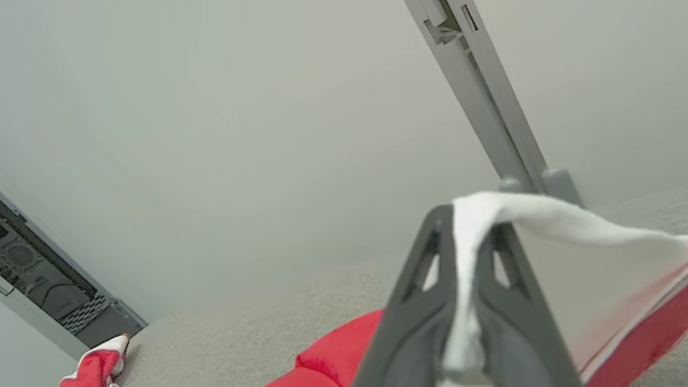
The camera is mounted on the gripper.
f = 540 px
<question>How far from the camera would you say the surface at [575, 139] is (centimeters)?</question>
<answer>It's roughly 69.0 centimeters from the lens.</answer>
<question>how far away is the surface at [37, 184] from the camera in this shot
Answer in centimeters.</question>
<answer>Roughly 117.2 centimeters from the viewpoint.</answer>
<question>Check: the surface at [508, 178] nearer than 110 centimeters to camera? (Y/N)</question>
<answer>Y</answer>
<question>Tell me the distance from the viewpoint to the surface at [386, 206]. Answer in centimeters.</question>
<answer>The surface at [386, 206] sits about 88.9 centimeters away.</answer>
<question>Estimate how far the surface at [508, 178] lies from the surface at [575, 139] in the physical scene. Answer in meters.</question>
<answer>Just about 0.118 meters.</answer>
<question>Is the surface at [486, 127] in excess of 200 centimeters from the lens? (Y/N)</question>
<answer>N</answer>
